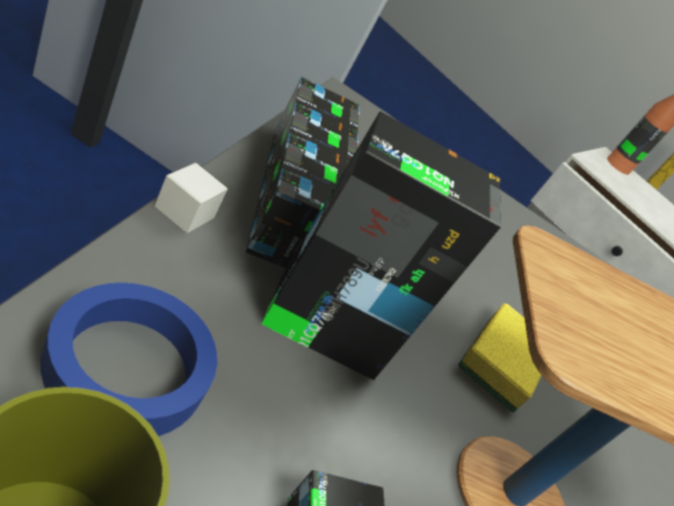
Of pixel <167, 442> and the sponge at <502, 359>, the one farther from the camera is the sponge at <502, 359>.
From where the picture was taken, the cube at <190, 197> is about 520mm away.
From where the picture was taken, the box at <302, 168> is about 553mm away.
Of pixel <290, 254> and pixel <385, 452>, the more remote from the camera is pixel <290, 254>.
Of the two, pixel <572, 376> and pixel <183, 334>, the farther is pixel <183, 334>.
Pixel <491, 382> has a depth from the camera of 564mm.
